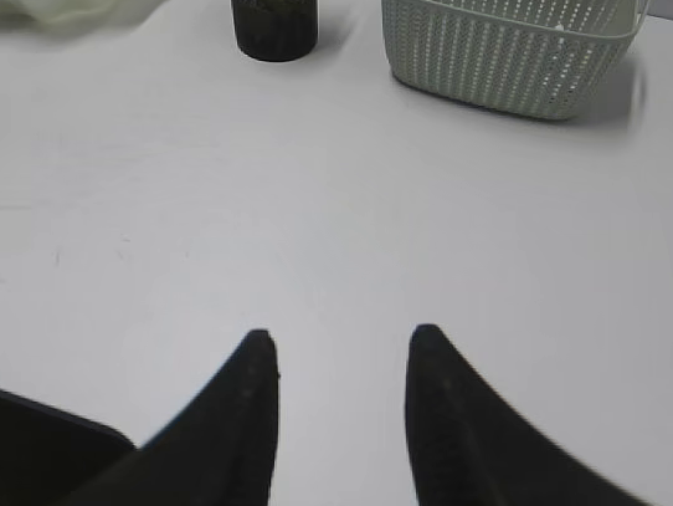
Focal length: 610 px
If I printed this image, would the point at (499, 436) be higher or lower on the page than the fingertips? Lower
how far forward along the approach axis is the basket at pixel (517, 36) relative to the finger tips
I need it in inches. 14.4 in
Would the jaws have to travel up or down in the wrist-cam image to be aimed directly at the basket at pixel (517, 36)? Up
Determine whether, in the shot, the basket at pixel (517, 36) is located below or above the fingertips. Above
